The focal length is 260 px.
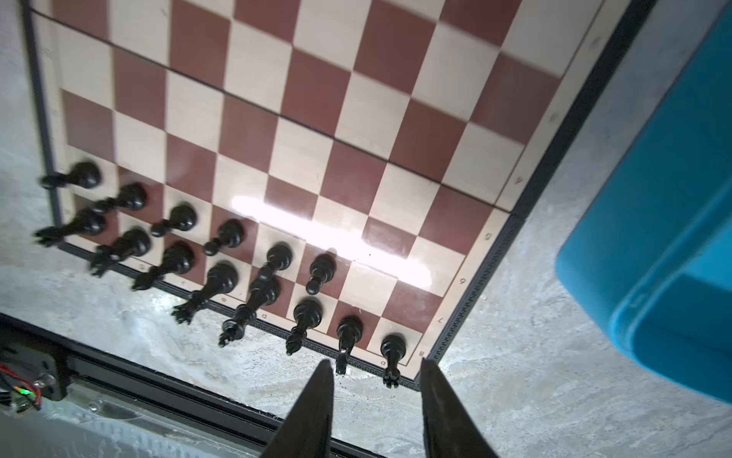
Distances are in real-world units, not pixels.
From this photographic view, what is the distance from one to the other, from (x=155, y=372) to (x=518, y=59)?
372 mm

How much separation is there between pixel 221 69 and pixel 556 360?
28.0 cm

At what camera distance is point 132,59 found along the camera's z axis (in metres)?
0.14

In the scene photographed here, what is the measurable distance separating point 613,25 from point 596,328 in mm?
171

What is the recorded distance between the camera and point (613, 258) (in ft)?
0.40

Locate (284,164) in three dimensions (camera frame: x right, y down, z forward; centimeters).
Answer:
(-4.6, -3.4, 14.9)

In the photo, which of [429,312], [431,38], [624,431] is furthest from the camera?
[624,431]

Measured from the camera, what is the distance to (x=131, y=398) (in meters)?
0.28

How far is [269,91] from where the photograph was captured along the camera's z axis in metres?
0.14

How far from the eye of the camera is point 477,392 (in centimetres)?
21.2

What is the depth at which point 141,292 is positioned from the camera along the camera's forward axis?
226 mm

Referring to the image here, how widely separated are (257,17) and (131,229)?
15.4cm

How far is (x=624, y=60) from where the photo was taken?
12.1 cm

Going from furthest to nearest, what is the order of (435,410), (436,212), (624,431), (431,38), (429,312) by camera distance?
(624,431) → (429,312) → (436,212) → (431,38) → (435,410)

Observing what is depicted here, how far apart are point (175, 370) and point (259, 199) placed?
210 millimetres

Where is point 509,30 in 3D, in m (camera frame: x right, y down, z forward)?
(0.064, -0.083, 0.112)

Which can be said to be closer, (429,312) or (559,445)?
(429,312)

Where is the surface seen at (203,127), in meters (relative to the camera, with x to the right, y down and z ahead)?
(-0.091, -0.053, 0.149)

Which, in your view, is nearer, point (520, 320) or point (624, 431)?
point (520, 320)

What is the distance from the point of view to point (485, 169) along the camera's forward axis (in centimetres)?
13.4

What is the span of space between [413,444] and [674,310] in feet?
0.74

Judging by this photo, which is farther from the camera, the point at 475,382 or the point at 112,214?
the point at 475,382

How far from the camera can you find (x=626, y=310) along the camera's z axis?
0.362 ft
